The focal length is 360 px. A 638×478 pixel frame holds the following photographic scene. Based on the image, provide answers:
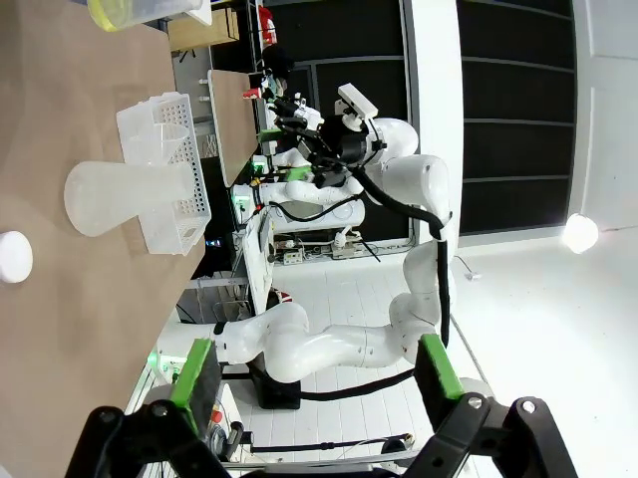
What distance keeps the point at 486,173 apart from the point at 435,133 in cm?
103.3

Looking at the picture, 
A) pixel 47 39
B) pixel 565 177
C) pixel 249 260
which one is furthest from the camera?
pixel 565 177

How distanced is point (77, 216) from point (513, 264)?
17.353 ft

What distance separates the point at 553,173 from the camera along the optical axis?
475.0cm

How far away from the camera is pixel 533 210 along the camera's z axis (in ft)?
16.484

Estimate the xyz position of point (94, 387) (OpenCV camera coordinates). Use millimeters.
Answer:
(-296, 190, 390)

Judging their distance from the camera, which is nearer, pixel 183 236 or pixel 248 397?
pixel 183 236

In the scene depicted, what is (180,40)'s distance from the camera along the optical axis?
173.4cm

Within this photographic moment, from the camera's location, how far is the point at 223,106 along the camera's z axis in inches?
68.74

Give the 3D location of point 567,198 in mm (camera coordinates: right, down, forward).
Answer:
(4164, -777, 4941)

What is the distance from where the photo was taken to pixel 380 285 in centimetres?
453.5

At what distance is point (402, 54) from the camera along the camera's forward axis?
13.732ft

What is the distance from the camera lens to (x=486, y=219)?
506.4 centimetres

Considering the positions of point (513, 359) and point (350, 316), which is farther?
point (350, 316)

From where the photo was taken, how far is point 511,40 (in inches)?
152.99

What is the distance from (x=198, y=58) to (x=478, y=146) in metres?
3.824

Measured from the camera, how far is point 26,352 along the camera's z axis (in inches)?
10.97

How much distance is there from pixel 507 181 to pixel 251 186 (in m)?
4.321

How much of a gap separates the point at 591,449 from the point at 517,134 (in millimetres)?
4183

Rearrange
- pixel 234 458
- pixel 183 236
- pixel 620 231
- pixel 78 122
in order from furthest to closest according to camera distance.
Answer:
pixel 620 231 → pixel 234 458 → pixel 183 236 → pixel 78 122

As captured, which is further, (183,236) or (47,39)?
(183,236)

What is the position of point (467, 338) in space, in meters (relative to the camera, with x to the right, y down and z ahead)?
(1.602, 0.989, 3.535)

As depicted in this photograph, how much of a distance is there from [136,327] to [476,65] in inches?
196.09
